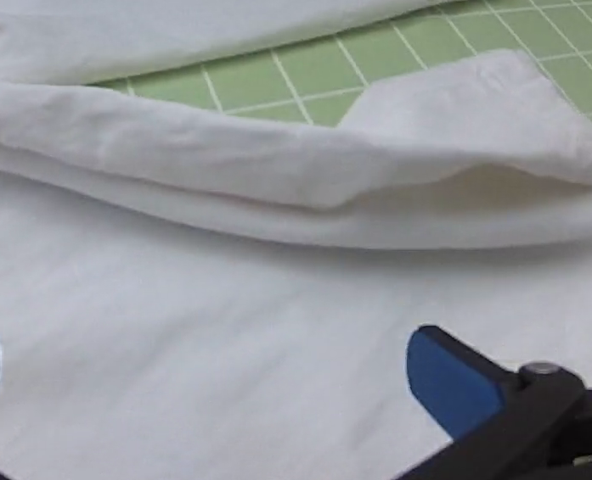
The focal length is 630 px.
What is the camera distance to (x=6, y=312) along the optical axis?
0.694 ft

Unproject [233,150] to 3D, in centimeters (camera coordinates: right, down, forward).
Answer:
(-2.0, -3.0, 20.6)

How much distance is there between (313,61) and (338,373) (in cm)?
16.8

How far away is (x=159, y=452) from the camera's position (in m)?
0.20

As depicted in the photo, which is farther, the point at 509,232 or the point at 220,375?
the point at 509,232

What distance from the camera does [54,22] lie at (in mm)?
286

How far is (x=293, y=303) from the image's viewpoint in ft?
0.76

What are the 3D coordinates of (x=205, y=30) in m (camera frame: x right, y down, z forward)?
(-0.046, -0.108, 0.309)

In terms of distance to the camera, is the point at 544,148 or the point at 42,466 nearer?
the point at 42,466

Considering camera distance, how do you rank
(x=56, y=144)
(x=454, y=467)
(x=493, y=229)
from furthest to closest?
(x=493, y=229)
(x=56, y=144)
(x=454, y=467)

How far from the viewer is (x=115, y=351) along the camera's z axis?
0.21m

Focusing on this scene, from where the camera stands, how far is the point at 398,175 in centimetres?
21.0

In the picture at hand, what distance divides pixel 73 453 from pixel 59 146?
0.354ft

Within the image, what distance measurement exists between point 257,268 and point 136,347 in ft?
0.18

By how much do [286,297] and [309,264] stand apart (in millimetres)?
17

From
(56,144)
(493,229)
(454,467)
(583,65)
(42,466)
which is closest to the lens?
(454,467)

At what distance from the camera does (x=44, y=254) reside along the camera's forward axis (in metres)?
0.23

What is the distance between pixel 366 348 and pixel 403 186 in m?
0.06

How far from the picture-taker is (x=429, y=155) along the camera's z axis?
0.21 m

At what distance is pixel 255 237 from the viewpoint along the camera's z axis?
0.754ft

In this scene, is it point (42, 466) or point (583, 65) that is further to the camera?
point (583, 65)

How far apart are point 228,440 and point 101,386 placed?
0.155ft

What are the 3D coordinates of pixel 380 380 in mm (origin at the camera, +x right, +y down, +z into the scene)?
(31, 50, 218)
